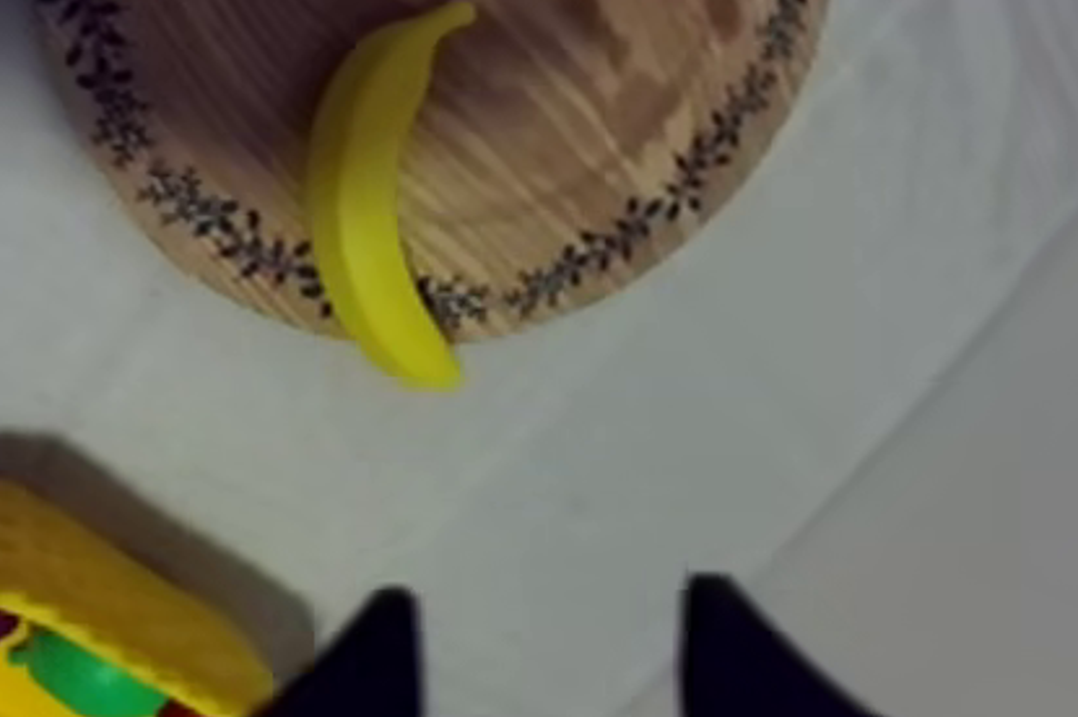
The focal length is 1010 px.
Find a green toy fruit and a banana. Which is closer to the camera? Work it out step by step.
Green toy fruit: at (81, 679), depth ≈ 35.5 cm
Banana: at (372, 97), depth ≈ 31.6 cm
Compare the depths: 31.6 < 35.5
Answer: banana
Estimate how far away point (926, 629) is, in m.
0.51
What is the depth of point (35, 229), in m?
0.32
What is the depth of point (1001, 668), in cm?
48.2
